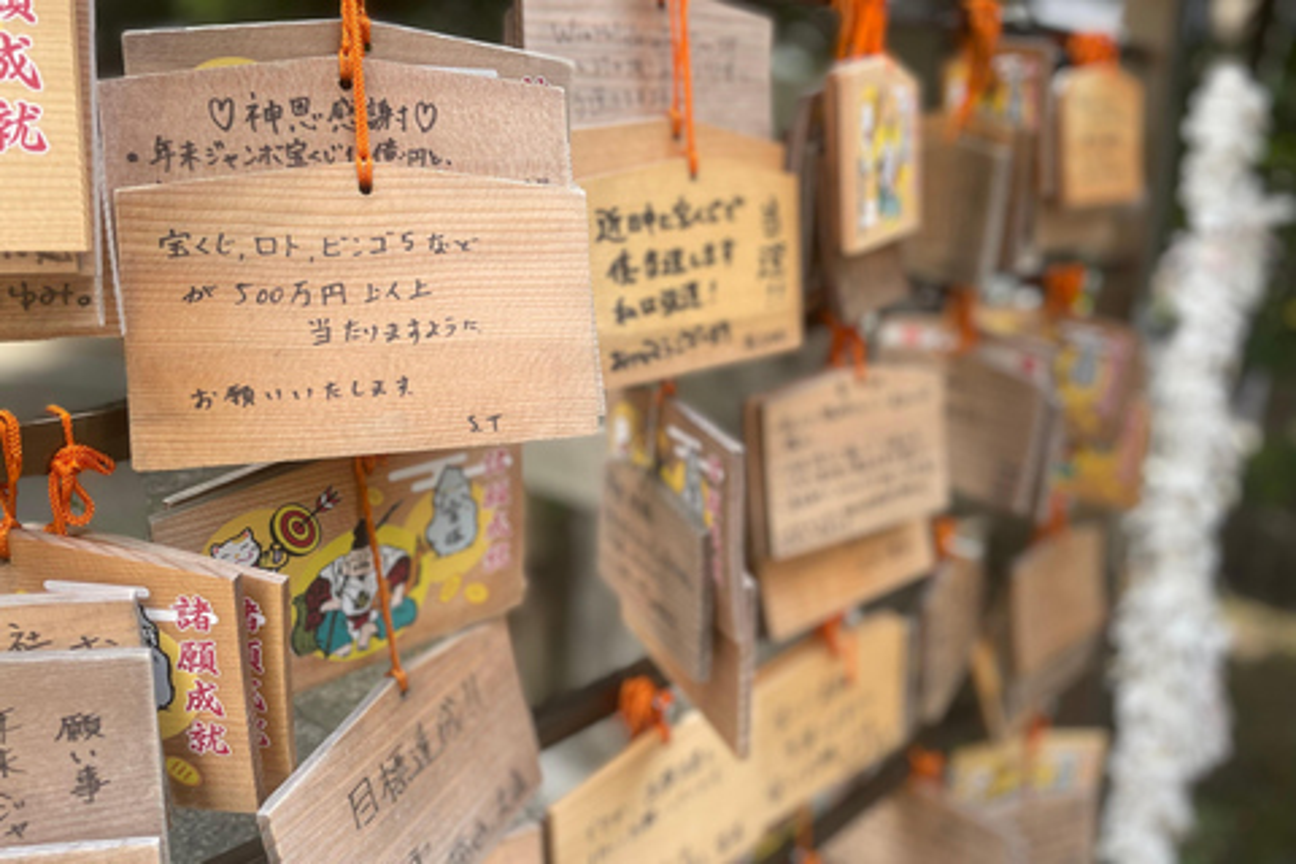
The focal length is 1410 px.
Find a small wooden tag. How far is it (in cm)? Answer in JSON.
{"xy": [352, 317], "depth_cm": 41.2}
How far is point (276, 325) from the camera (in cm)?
40.8
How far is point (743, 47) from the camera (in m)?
0.550
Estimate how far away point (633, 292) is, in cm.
50.9
